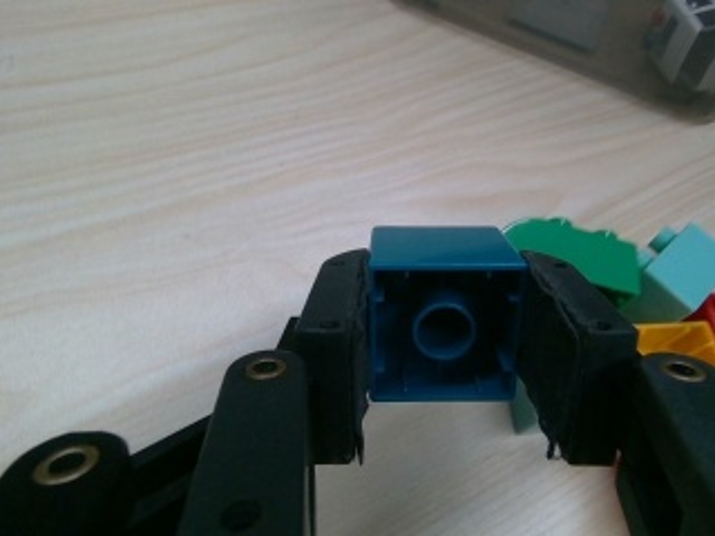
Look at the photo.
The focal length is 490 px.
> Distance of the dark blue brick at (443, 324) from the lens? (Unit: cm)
10.0 cm
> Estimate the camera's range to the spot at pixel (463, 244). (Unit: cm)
10.2 cm
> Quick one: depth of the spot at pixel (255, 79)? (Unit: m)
0.220 m
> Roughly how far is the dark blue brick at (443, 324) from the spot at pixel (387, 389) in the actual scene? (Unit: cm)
1.7 cm
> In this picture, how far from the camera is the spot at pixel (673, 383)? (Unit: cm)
6.4 cm
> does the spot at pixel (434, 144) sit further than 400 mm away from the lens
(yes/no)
no
